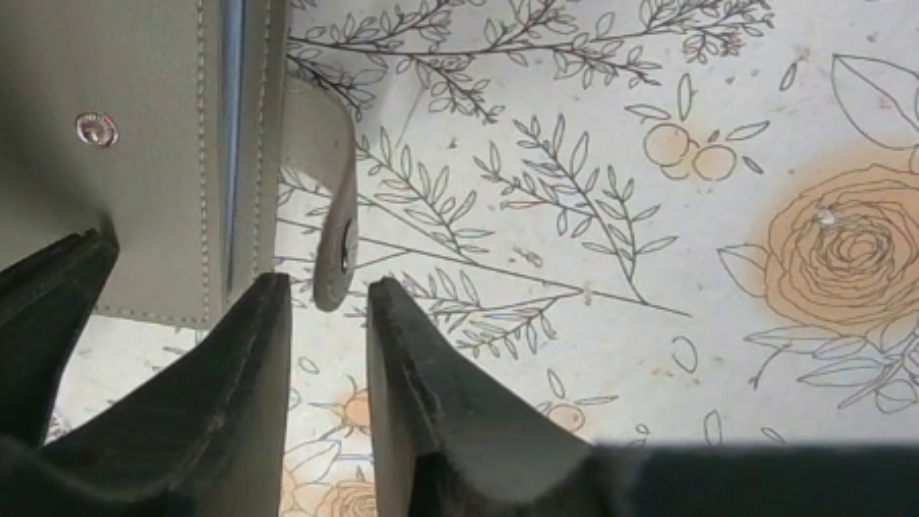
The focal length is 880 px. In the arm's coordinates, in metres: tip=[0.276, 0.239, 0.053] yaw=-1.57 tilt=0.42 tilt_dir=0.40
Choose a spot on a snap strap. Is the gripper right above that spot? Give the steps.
Snap strap: pixel (342, 208)
Where the gripper would land: (360, 189)
Error right in the picture ≈ -0.003 m
Error up in the picture ≈ -0.002 m
Picture right, in the arm's axes = (cos(yaw), sin(yaw)) = (cos(-1.57), sin(-1.57)) = (0.001, -1.000)
Picture up, in the arm's axes = (-sin(yaw), cos(yaw)) = (1.000, 0.001)
Move = error right · picture right + error up · picture up = -0.003 · (0.001, -1.000) + (-0.002) · (1.000, 0.001) = (-0.002, 0.003) m
Goal = tip + move = (0.276, 0.239) + (-0.002, 0.003) = (0.274, 0.242) m
Distance to move = √((-0.002)² + 0.003²) = 0.004 m
Lined up (within 0.02 m)? 0.004 < 0.02, so yes
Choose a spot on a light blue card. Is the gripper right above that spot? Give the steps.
Light blue card: pixel (230, 35)
Where the gripper would land: (360, 189)
Error right in the picture ≈ -0.024 m
Error up in the picture ≈ 0.034 m
Picture right, in the arm's axes = (cos(yaw), sin(yaw)) = (cos(-1.57), sin(-1.57)) = (0.001, -1.000)
Picture up, in the arm's axes = (-sin(yaw), cos(yaw)) = (1.000, 0.001)
Move = error right · picture right + error up · picture up = -0.024 · (0.001, -1.000) + 0.034 · (1.000, 0.001) = (0.034, 0.024) m
Goal = tip + move = (0.276, 0.239) + (0.034, 0.024) = (0.310, 0.263) m
Distance to move = √(0.034² + 0.024²) = 0.042 m
Lined up (within 0.02 m)? 0.042 ≥ 0.02, so no
